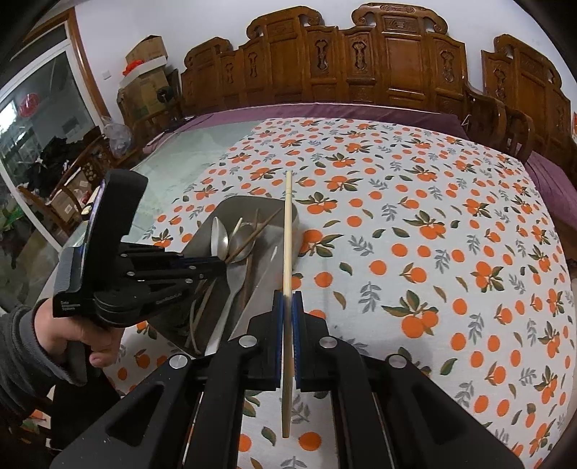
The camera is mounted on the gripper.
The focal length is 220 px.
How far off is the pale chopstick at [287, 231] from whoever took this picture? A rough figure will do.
16 cm.

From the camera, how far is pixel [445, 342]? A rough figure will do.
17 cm.

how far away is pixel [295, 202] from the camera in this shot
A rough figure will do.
36 cm.

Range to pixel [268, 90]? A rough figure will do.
120 cm.

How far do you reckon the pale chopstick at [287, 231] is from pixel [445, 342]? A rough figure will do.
20 cm.

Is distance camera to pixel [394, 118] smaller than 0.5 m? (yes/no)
No.

